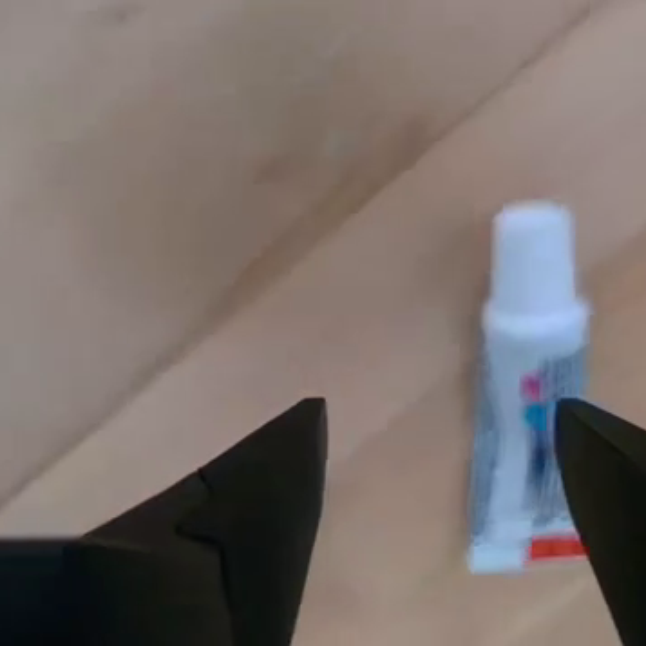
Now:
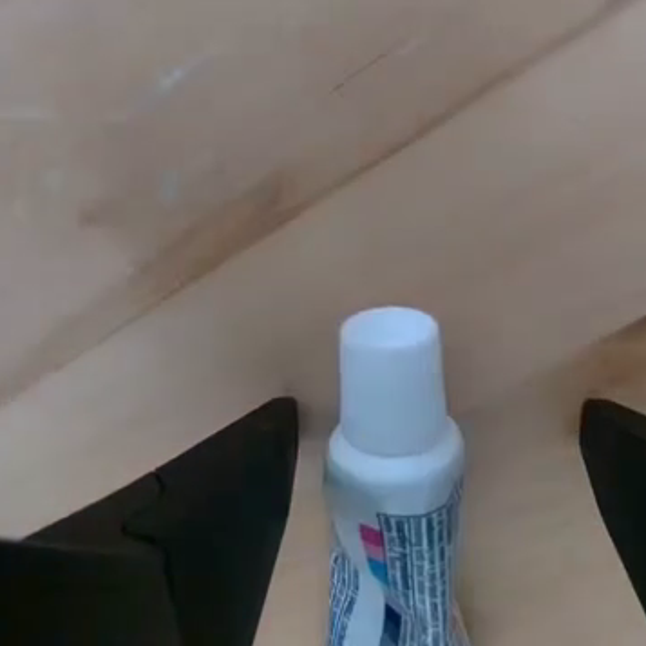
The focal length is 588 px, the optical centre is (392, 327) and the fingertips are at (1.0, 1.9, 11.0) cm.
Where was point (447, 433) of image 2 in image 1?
[577, 290]
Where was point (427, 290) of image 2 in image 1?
[539, 185]
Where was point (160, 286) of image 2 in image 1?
[329, 222]
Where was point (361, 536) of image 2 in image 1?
[520, 385]
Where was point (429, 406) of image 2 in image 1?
[563, 274]
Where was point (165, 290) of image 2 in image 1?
[333, 224]
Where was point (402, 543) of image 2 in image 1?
[555, 383]
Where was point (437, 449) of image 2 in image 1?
[570, 308]
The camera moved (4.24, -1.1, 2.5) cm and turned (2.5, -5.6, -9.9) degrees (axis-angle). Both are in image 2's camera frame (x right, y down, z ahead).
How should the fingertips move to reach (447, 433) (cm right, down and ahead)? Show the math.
In image 1: (577, 290)
Lens distortion: small
Without the rotation = (577, 290) rotated by (-2.5, 5.6, 9.9) degrees = (644, 353)
Parallax in x = 644 - 447 = 197 px
Pixels from centre = 644 - 392 = 252 px
Depth = (focal length * move right - pixels from centre * move ahead) / parallax = (588 * 4.24 - 252 * 2.5) / 197 = (2493.12 - 630) / 197 = 1863.12 / 197 = 9.5 cm
Right of the camera = (x - centre x) * depth / focal length = (447 - 392) * 9.5 / 588 = 0.9 cm
Down from the camera = (y - centre y) * depth / focal length = (433 - 327) * 9.5 / 588 = 1.7 cm
From the fingertips = (right, down, depth) - fingertips = (0.9, 1.7, 9.5) - (1.0, 1.9, 11.0) = (-0.1, -0.2, -1.5) cm
Between the fingers? yes
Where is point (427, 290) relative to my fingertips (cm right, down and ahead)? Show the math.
In image 1: (539, 185)
Lens distortion: small
Without the rotation = (539, 185) rotated by (-2.5, 5.6, 9.9) degrees = (621, 241)
Parallax in x = 621 - 427 = 194 px
Pixels from centre = 621 - 392 = 229 px
Depth = (focal length * move right - pixels from centre * move ahead) / parallax = (588 * 4.24 - 229 * 2.5) / 194 = (2493.12 - 572.5) / 194 = 1920.62 / 194 = 9.9 cm
Right of the camera = (x - centre x) * depth / focal length = (427 - 392) * 9.9 / 588 = 0.6 cm
Down from the camera = (y - centre y) * depth / focal length = (290 - 327) * 9.9 / 588 = -0.6 cm
From the fingertips = (right, down, depth) - fingertips = (0.6, -0.6, 9.9) - (1.0, 1.9, 11.0) = (-0.4, -2.5, -1.1) cm
Between the fingers? no
